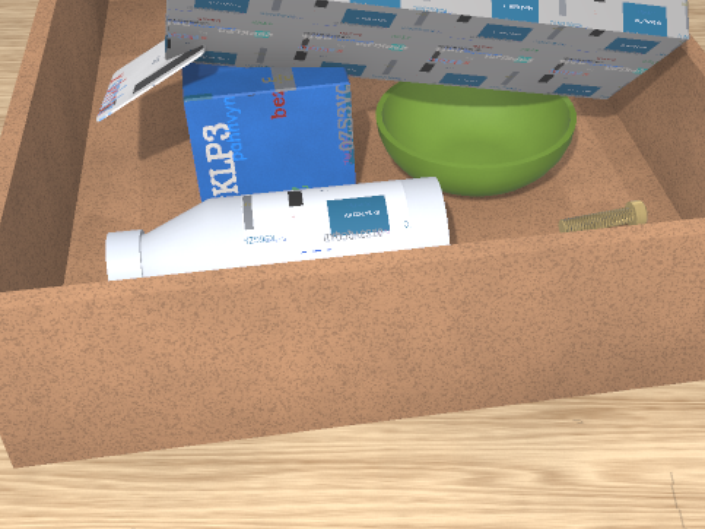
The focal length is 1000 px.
Quick one: the point at x=78, y=387 or the card at x=142, y=76, which is farther out from the camera? Answer in a sentence.
The farther one is the card at x=142, y=76.
Quick one: the bowl at x=475, y=135 or the bolt at x=607, y=218, which is farther out from the camera? Answer in a sentence.
The farther one is the bowl.
Quick one: the point at x=521, y=98 or the point at x=486, y=273, which is farther out from the camera? Answer in a sentence.
The farther one is the point at x=521, y=98.
Quick one: the point at x=251, y=158 or the point at x=330, y=273, which is farther out from the camera? Answer in a sentence.
The farther one is the point at x=251, y=158.
Quick one: the point at x=44, y=431 or the point at x=469, y=72, which is farther out from the camera? Answer in a sentence.
The farther one is the point at x=469, y=72.
